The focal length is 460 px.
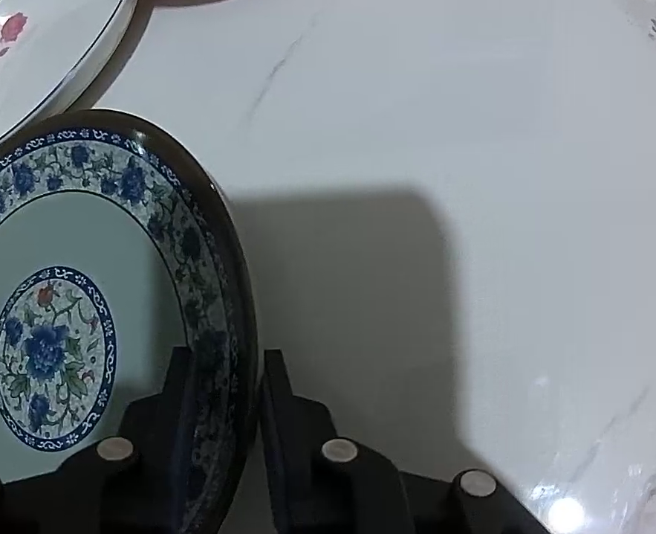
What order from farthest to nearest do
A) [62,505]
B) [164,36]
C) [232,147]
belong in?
1. [164,36]
2. [232,147]
3. [62,505]

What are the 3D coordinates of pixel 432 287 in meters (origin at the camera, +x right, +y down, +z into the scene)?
(0.030, 0.006, 0.126)

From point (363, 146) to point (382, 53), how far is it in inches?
1.58

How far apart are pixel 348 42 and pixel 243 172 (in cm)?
6.4

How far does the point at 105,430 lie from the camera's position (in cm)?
13.2

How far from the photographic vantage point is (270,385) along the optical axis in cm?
10.2

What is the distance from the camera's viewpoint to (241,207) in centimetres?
14.9

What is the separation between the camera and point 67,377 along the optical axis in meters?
0.140

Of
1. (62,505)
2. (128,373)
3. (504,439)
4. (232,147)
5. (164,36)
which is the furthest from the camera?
(164,36)

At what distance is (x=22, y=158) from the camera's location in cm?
15.4

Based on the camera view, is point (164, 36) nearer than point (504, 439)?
No

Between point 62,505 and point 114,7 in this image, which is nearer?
point 62,505

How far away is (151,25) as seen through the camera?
193mm

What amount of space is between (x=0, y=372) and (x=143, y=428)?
0.115 metres

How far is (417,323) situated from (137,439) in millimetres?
78

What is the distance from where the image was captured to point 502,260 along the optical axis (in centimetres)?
12.3

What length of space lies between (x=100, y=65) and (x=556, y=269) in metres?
0.196

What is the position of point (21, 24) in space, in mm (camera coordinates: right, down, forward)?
(-200, -168, 226)

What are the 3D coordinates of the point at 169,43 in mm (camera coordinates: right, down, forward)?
(-70, -105, 185)

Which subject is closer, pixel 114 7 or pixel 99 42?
pixel 99 42

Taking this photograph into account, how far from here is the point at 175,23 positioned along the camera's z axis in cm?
18.9

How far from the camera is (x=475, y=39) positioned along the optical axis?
0.144m

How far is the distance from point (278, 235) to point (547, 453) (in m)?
0.104
